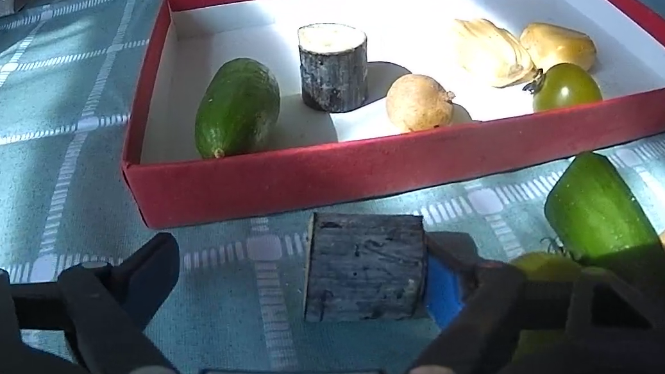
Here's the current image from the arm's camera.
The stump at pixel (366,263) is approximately three centimetres in width.
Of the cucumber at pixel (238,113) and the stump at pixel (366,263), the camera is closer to the stump.
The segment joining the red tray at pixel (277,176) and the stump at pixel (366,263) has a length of six centimetres.
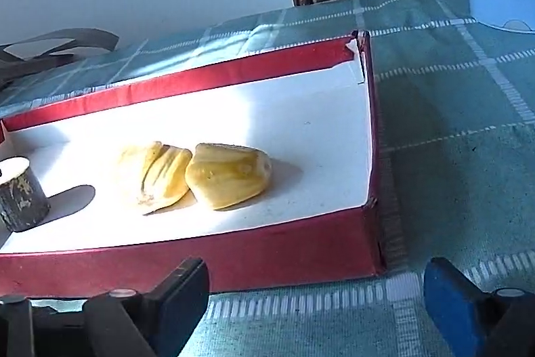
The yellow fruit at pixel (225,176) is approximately four centimetres in width.
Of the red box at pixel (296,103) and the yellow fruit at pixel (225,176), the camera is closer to the yellow fruit.
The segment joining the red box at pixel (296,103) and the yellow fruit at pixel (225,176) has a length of eleven centimetres.
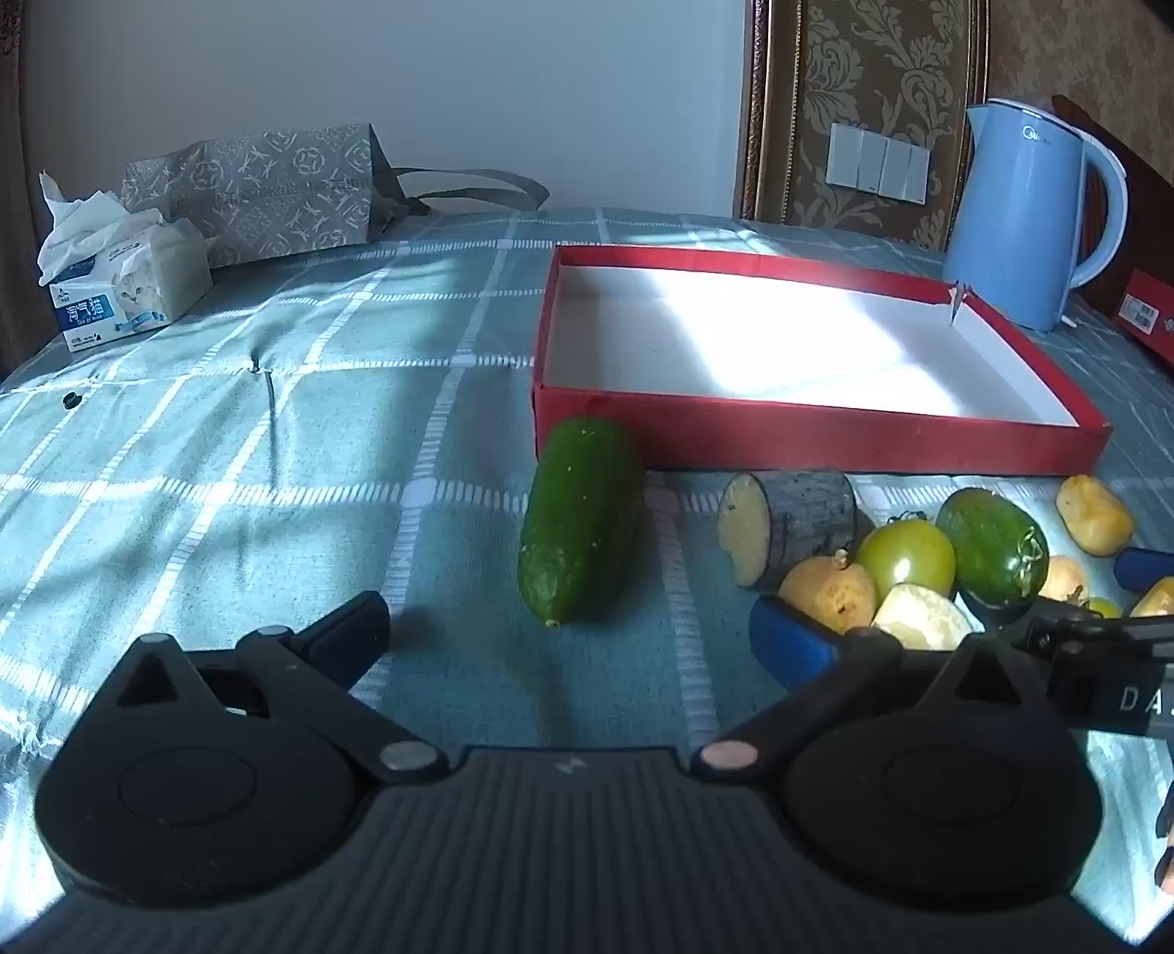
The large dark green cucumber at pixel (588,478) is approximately three centimetres in width.
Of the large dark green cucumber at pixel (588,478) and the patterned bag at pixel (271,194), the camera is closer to the large dark green cucumber.
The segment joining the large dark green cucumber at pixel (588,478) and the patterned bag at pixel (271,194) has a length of forty-six centimetres.
